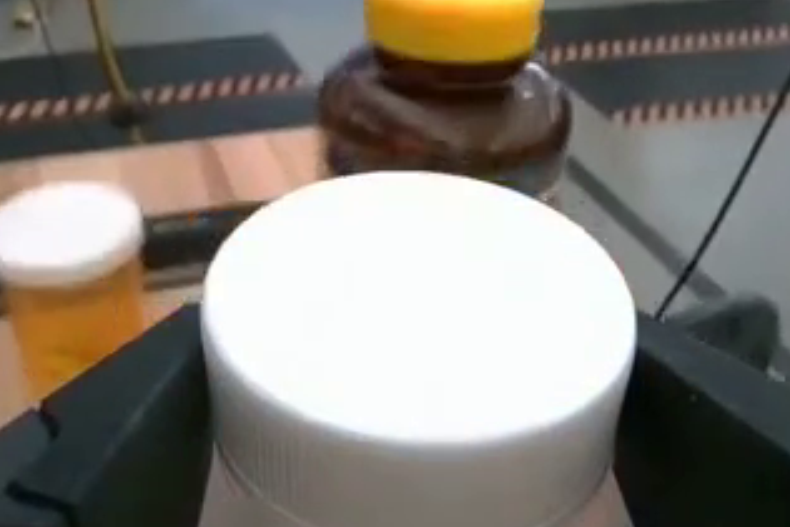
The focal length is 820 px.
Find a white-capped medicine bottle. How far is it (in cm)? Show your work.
Position in the image: (417, 330)
Edges: (211, 407), (620, 407)
Size in the image = 620 - 211 = 409 px
Physical size ≈ 4.3 cm
Depth = focal length * physical size / size in the image = 820 * 4.3 / 409 = 8.6 cm
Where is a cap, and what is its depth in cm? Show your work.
Position in the image: (292, 490)
Edges: (209, 366), (630, 366)
Size in the image = 630 - 209 = 421 px
Physical size ≈ 4.4 cm
Depth = focal length * physical size / size in the image = 820 * 4.4 / 421 = 8.6 cm
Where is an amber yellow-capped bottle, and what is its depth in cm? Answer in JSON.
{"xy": [450, 79], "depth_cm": 20.9}
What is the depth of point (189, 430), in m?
0.087
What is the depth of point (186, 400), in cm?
8.7
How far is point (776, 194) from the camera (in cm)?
211.3
